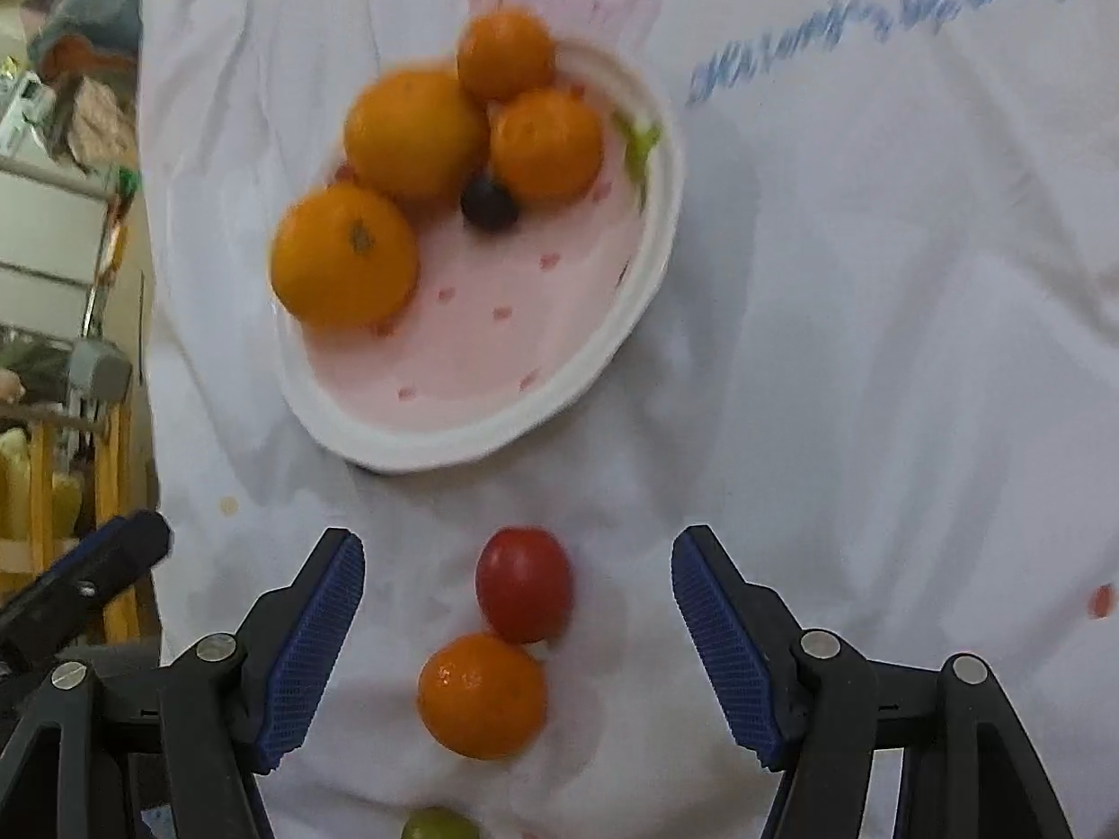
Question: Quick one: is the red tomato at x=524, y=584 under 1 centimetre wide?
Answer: No.

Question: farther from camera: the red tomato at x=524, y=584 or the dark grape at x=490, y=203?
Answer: The dark grape.

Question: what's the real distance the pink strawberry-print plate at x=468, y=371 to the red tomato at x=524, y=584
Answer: 8.6 centimetres.

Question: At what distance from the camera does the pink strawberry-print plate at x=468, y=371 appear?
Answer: 21.5 centimetres.

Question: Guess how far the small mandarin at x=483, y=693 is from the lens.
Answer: 15.5 centimetres.

